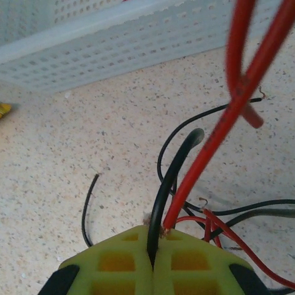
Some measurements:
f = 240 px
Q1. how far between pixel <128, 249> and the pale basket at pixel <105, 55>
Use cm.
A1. 17.8 cm

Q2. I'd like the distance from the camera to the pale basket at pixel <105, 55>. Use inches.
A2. 8.2 in

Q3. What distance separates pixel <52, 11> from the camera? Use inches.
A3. 12.7 in

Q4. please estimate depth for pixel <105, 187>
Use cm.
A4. 23.0 cm

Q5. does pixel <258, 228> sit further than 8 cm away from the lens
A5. Yes

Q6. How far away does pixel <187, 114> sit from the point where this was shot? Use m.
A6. 0.228 m

